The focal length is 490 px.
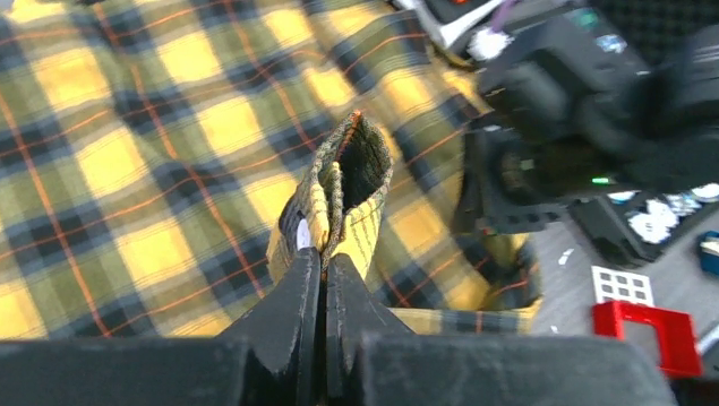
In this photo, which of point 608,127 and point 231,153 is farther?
point 231,153

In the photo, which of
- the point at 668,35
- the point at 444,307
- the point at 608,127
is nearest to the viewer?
the point at 608,127

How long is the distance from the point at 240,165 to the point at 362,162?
35.9 cm

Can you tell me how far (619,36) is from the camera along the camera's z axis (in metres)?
0.678

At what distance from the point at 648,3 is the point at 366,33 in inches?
14.85

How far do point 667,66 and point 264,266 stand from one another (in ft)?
1.132

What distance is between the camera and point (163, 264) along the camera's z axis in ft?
1.423

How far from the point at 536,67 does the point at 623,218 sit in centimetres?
33.7

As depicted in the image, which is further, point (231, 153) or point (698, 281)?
point (698, 281)

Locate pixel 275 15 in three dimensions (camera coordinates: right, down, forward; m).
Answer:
(-0.102, -0.227, 0.583)

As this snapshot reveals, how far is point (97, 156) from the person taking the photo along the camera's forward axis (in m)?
0.452

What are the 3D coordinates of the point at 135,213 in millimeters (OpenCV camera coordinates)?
(-211, 10, 447)

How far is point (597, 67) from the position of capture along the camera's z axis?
0.287 m

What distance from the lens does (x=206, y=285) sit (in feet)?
1.433

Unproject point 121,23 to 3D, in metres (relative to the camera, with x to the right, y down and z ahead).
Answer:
(-0.258, -0.196, 0.512)

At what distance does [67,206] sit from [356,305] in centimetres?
42.6

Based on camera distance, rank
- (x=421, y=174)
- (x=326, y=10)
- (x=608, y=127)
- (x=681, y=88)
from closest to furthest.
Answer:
1. (x=681, y=88)
2. (x=608, y=127)
3. (x=421, y=174)
4. (x=326, y=10)

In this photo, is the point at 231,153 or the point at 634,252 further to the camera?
the point at 634,252

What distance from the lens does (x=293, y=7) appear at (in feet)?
1.956

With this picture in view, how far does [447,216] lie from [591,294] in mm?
186

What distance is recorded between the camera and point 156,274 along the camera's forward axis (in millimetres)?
427

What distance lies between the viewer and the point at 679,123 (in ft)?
0.860

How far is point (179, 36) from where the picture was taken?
0.528 metres
